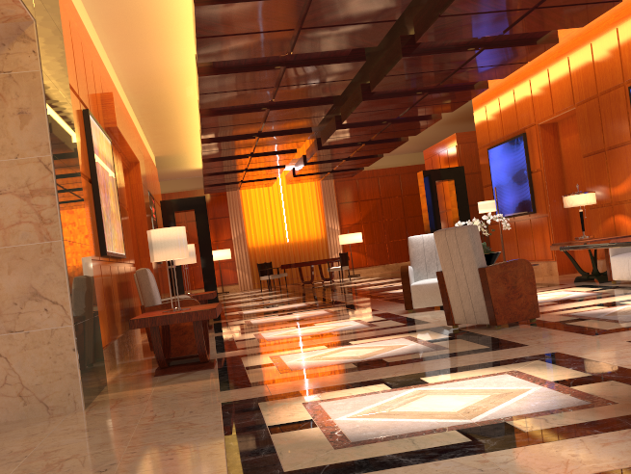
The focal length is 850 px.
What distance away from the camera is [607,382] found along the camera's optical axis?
445 centimetres

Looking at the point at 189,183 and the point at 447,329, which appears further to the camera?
the point at 189,183

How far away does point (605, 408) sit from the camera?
384 centimetres

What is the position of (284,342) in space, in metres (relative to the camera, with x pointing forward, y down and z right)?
(9.00, 1.11, -0.32)

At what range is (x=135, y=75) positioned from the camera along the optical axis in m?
14.1

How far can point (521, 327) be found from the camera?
7562 mm

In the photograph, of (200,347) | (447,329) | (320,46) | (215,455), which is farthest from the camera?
(320,46)

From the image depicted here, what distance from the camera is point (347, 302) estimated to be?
48.1 feet

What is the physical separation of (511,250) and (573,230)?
2.20 meters

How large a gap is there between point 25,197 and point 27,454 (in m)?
2.04

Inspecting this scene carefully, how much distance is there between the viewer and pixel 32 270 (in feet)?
19.5

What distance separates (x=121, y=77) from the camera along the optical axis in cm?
1412

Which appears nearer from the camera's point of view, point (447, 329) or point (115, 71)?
point (447, 329)

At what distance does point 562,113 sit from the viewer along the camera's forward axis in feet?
45.0

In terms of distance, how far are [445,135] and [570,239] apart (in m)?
12.9

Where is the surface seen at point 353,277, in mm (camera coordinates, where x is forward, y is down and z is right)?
(28517, 1372, 1260)

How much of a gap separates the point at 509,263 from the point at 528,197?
8.06 m

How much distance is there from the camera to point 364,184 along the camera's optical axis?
31.0m

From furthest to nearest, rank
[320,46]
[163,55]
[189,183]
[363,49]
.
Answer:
1. [189,183]
2. [163,55]
3. [363,49]
4. [320,46]

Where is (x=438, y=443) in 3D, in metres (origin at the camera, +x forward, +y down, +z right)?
(3.60, 0.88, 0.52)

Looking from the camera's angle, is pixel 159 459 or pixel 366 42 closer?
pixel 159 459

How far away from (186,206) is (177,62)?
5601mm

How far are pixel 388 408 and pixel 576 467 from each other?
5.48 ft
